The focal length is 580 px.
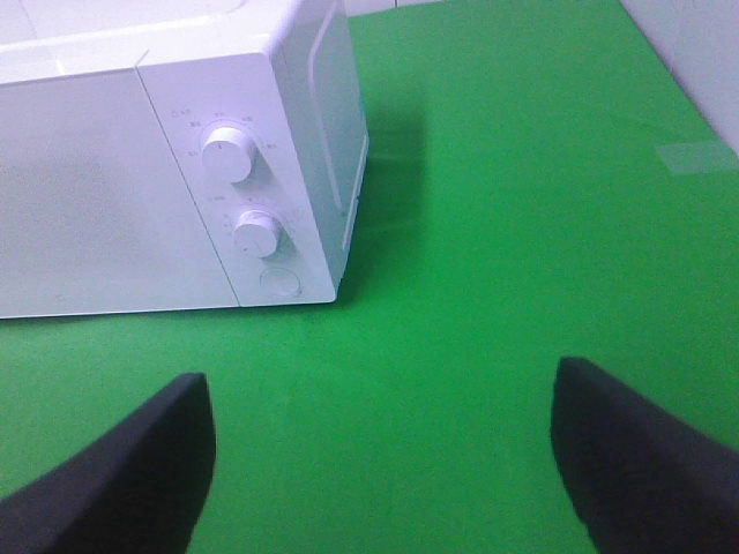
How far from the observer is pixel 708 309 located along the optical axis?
1.610 feet

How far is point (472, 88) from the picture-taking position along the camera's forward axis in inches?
33.77

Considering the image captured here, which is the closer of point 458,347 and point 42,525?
point 42,525

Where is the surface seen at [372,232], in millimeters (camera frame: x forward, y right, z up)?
(617, 2, 25)

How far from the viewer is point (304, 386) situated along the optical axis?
1.543 feet

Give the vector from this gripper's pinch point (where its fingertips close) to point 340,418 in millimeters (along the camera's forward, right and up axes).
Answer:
(323, -23, -94)

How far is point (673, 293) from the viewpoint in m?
0.51

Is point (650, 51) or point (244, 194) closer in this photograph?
point (244, 194)

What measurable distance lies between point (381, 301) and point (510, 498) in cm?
20.9

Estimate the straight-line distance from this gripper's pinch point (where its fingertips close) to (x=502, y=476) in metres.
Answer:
0.31

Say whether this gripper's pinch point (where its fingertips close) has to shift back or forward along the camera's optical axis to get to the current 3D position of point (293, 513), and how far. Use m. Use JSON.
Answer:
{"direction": "forward", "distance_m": 0.270}

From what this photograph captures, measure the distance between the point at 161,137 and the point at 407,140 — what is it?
0.40 meters

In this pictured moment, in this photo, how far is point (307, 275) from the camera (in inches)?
19.67

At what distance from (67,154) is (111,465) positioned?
0.42 meters

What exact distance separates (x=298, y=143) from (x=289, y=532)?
0.883ft

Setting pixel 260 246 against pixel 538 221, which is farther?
pixel 538 221

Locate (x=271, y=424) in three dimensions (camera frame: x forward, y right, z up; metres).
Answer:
(0.446, -0.076, -0.130)

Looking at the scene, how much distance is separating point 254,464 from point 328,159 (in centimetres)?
26.0

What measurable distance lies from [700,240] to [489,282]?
20.8cm

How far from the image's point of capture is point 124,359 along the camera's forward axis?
20.20 inches

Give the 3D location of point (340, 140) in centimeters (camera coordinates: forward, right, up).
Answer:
(56.4, -2.9, 11.3)

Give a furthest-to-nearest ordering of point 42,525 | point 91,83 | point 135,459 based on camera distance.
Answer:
point 91,83, point 135,459, point 42,525

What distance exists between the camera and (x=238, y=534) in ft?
1.26

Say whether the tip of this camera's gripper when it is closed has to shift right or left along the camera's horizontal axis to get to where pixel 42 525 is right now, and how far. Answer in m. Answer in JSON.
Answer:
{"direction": "left", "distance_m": 0.036}

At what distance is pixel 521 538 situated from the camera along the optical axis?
1.189 feet

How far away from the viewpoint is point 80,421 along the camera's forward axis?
466 mm

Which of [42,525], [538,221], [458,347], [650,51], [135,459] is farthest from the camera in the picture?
[650,51]
